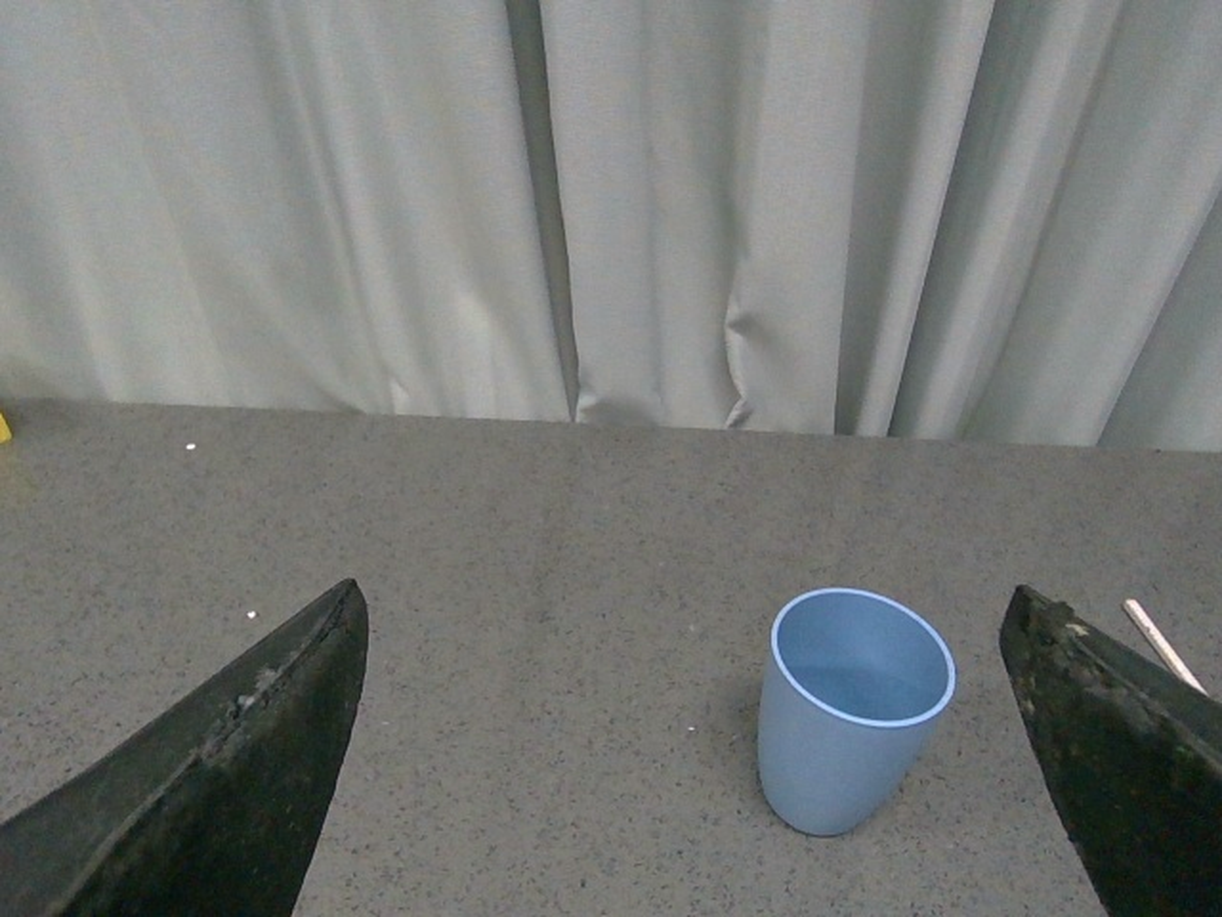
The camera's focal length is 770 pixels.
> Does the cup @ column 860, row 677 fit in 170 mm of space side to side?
yes
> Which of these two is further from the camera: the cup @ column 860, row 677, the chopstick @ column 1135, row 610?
chopstick
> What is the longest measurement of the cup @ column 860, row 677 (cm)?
11.8
